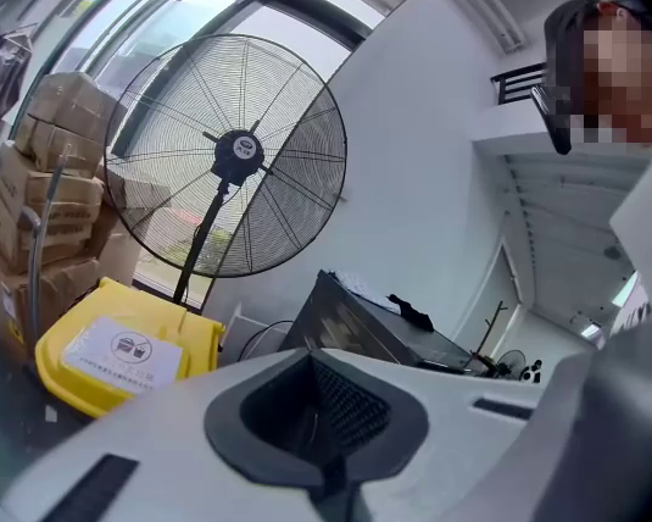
Query: Let me know the depth of pixel (429, 239). Tell me briefly.
Result: It's about 126.6 cm away.
Query: Looking from the camera, how much further away is pixel (334, 190) than pixel (161, 143)? Tell me briefly.
Result: Pixel (334, 190) is farther by 33.9 cm.
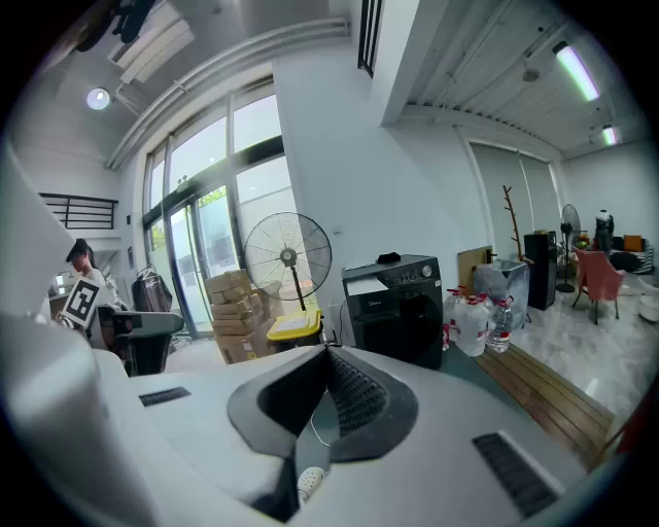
Query: Let me know the depth of pixel (343, 229). Tell me briefly.
Result: It's about 161.1 cm away.
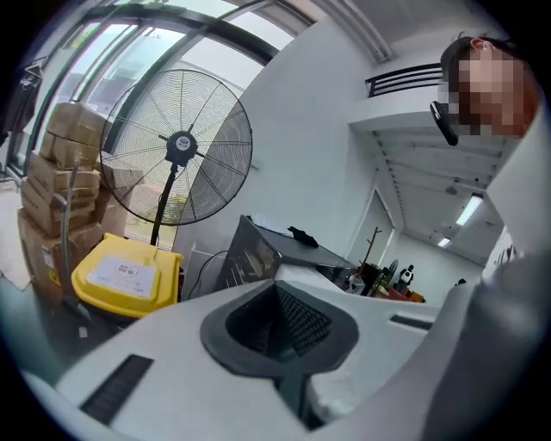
Query: Let me know the depth of pixel (264, 180). Tell me briefly.
Result: It's about 105.4 cm away.
